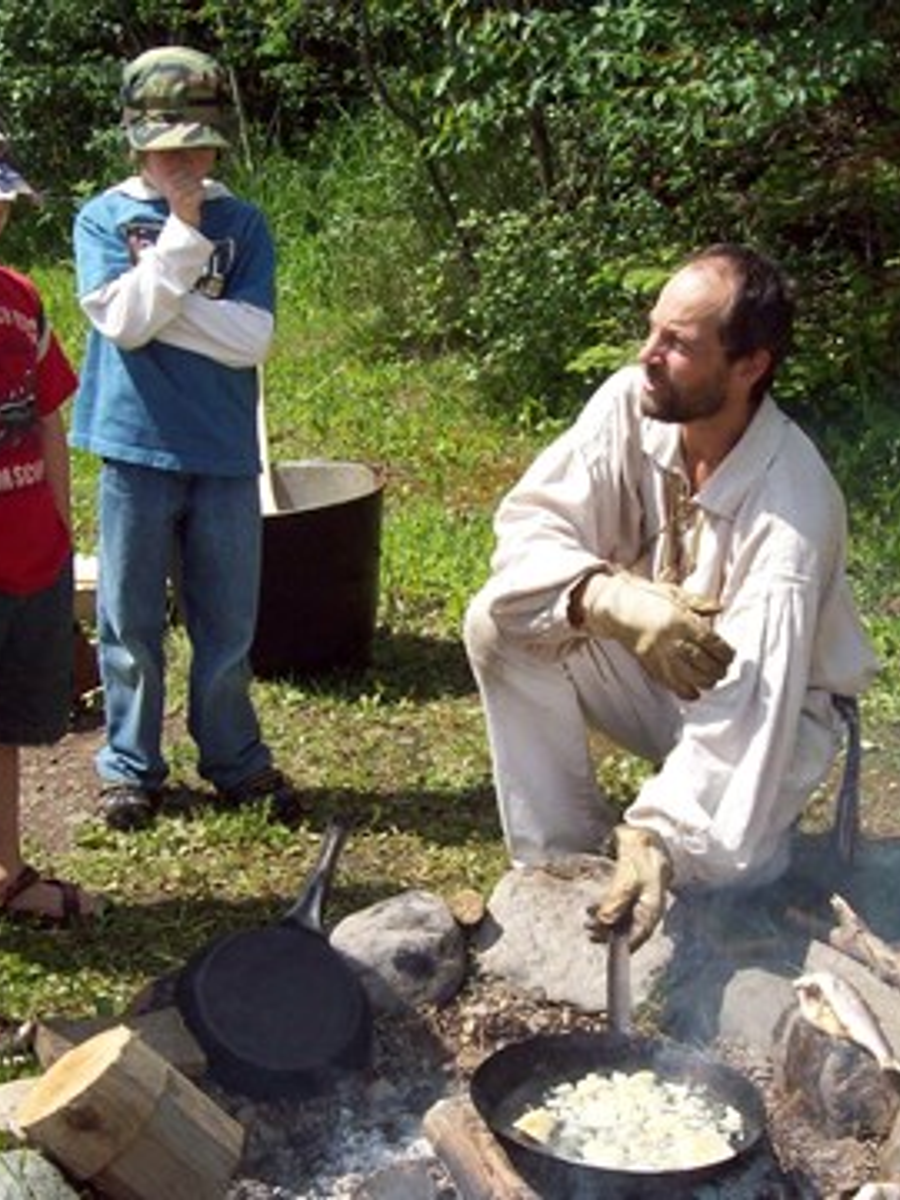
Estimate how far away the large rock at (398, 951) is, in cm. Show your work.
Edges: (360, 979), (462, 927)
Real size ≈ 24.0 cm
Apparent size = √((462 − 360)² + (979 − 927)²) = 114 px
Focal length ≈ 1880 px
Depth = focal length × real size ÷ apparent size = 1880 × 24.0 ÷ 114 = 395.8 cm
